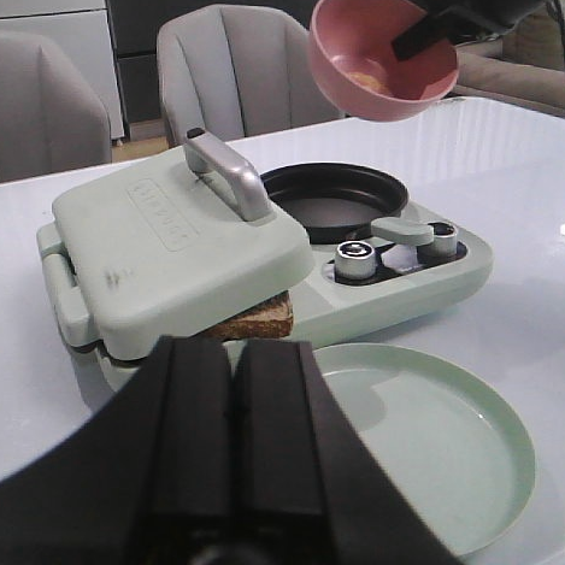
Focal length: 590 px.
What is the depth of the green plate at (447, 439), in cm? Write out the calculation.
True span ~ 15.5 cm
Edge pixels: (377, 345), (511, 523)
Apparent span = sqrt((511 - 377)**2 + (523 - 345)**2) = 223 px
Depth = focal length * true span / apparent span = 590 * 15.5 / 223 = 41.0 cm
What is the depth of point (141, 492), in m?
0.069
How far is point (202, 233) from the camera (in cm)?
45.0
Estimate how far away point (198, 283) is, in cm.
40.2
